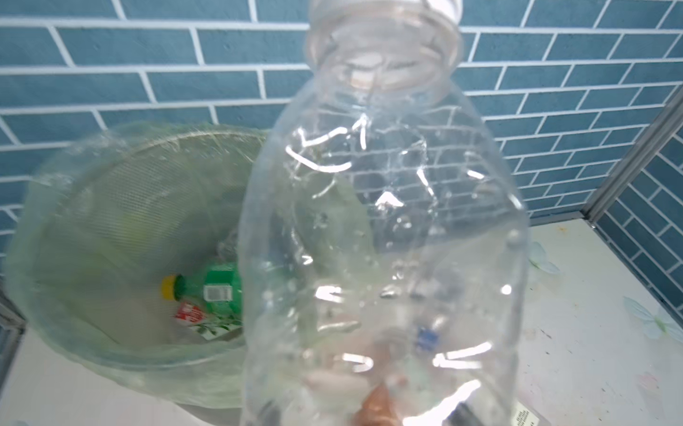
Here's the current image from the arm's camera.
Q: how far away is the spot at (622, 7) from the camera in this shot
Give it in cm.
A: roughly 44 cm
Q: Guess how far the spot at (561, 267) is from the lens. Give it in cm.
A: roughly 64 cm
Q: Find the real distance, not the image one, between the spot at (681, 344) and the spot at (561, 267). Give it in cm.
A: roughly 23 cm
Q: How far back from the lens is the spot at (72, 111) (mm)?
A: roughly 390 mm
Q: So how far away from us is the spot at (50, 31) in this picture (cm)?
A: roughly 34 cm
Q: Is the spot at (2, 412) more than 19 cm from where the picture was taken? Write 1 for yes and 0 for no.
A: 1
